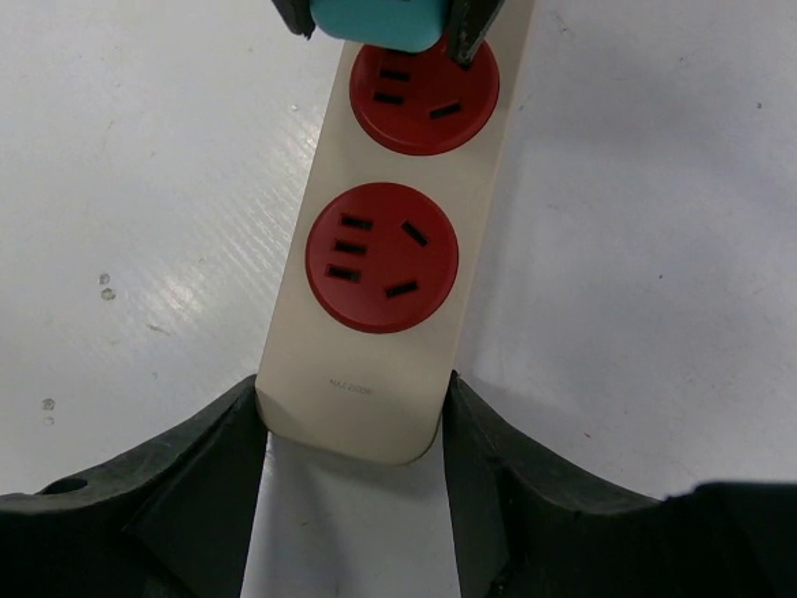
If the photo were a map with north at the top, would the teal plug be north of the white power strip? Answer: yes
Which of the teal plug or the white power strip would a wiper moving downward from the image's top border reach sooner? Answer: the teal plug
